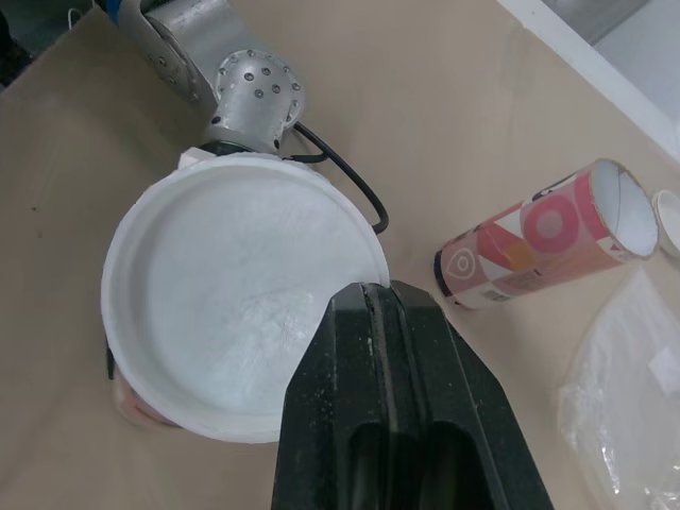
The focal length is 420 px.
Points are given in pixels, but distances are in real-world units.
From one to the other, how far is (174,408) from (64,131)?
0.232 meters

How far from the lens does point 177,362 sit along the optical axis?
0.340ft

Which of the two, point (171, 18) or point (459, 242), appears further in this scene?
point (459, 242)

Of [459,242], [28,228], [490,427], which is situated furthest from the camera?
[459,242]

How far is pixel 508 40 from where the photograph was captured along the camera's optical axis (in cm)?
56.8

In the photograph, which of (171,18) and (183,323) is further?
(171,18)

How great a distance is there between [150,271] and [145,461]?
0.549 feet

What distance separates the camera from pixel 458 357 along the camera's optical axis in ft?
0.215

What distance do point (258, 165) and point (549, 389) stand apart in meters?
0.375

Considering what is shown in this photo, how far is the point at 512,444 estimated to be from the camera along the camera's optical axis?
0.185 feet

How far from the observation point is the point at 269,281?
0.109m

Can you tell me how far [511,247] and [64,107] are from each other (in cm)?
30.6

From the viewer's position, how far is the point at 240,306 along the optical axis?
0.109m

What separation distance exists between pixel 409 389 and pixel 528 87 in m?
0.597

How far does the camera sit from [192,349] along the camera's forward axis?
106 mm

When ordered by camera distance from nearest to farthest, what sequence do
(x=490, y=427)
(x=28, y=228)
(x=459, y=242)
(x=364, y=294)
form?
(x=490, y=427) → (x=364, y=294) → (x=28, y=228) → (x=459, y=242)

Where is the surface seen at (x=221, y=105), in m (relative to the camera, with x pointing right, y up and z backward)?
(-0.067, 0.084, -0.232)

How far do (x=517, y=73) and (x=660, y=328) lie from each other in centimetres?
36.4

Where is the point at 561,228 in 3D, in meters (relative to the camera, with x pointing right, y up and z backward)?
(0.137, 0.016, -0.256)

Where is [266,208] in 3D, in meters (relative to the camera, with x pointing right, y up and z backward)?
(-0.019, 0.012, -0.104)

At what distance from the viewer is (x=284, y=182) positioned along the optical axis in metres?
0.102

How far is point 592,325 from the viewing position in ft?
1.395
